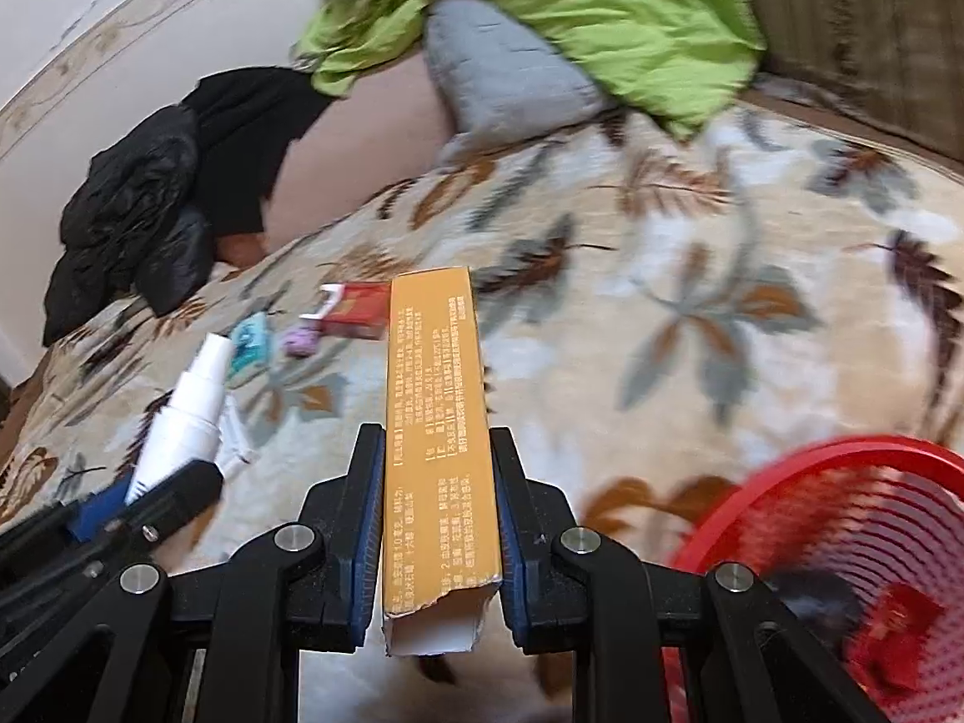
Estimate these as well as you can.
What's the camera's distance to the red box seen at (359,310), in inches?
Maybe 19.3 in.
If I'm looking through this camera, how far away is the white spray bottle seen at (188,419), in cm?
17.9 cm, roughly.
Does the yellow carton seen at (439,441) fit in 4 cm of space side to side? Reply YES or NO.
YES.
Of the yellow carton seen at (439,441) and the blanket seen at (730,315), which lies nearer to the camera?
I'd say the yellow carton.
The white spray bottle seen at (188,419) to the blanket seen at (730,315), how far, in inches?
I get 12.6 in.
